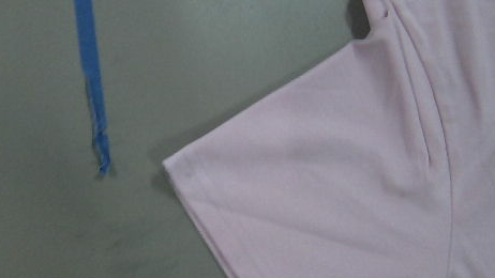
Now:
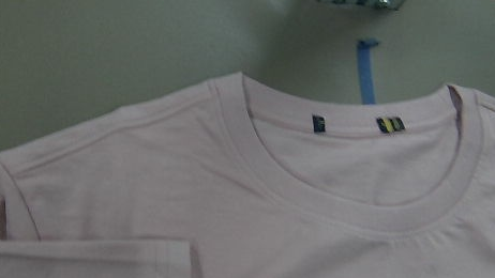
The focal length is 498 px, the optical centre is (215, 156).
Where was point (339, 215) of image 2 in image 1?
out of view
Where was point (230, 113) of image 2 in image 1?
out of view
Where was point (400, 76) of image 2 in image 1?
out of view
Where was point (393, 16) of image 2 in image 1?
out of view
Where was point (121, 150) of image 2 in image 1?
out of view
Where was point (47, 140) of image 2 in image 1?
out of view
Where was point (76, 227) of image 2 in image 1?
[436, 29]
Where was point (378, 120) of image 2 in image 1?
out of view
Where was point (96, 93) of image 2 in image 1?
out of view
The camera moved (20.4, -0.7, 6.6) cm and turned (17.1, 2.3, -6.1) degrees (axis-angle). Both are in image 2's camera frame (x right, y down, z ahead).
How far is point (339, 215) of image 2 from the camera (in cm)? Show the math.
Same point in image 1: out of view, so can't triangulate
Estimated depth ≈ 30.2 cm
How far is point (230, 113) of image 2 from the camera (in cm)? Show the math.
Same point in image 1: out of view, so can't triangulate
Estimated depth ≈ 31.0 cm
